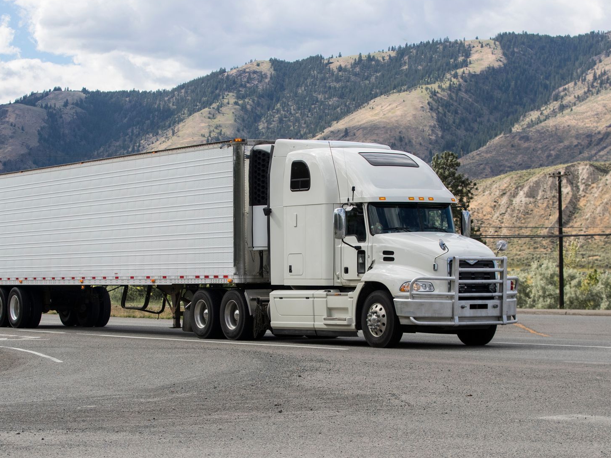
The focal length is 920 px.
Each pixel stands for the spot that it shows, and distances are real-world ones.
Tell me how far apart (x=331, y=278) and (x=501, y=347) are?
3494 millimetres

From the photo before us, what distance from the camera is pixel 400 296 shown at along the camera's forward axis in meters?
16.3

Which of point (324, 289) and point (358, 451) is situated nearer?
point (358, 451)

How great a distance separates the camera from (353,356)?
50.7ft

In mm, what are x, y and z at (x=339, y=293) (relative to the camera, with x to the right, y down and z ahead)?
(659, 1233, 17670)

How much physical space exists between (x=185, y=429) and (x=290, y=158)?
10.5 meters

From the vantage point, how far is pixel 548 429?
8579 mm

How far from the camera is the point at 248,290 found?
19509mm

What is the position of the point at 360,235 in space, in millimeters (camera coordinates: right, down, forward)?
(1040, 115, 17425)

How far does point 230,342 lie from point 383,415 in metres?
9.92

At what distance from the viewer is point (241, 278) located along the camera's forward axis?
63.3ft

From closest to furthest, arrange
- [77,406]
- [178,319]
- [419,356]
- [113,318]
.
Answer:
[77,406], [419,356], [178,319], [113,318]

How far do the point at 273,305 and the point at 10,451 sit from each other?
36.4 ft

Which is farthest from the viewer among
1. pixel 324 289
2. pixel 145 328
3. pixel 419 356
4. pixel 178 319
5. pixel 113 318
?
pixel 113 318

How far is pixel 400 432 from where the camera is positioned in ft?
28.1

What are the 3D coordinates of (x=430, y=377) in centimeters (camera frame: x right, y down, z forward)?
(170, 202, 1257)

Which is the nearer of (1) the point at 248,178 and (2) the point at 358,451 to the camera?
(2) the point at 358,451

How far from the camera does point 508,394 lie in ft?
35.6

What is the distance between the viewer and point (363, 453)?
760 centimetres

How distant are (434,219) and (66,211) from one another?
10.8 meters

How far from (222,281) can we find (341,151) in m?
3.83

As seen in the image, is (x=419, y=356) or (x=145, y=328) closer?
(x=419, y=356)

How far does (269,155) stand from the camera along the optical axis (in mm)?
19643
